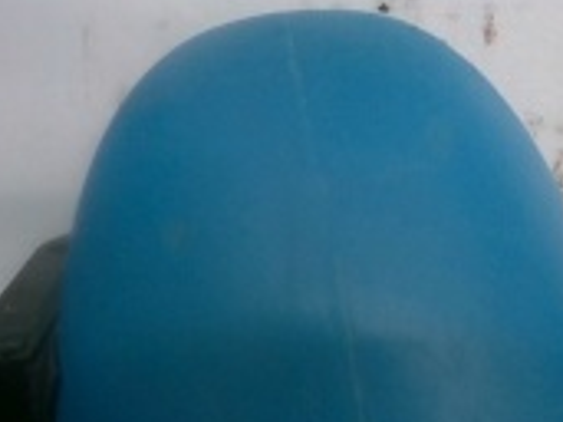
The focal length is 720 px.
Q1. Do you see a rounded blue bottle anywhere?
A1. Yes.

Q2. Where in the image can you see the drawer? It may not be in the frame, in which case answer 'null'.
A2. null

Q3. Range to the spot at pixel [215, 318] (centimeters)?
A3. 7.1

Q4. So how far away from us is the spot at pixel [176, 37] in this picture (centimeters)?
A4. 21.1

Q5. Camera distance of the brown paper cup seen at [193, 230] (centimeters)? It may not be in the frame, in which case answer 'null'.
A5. null

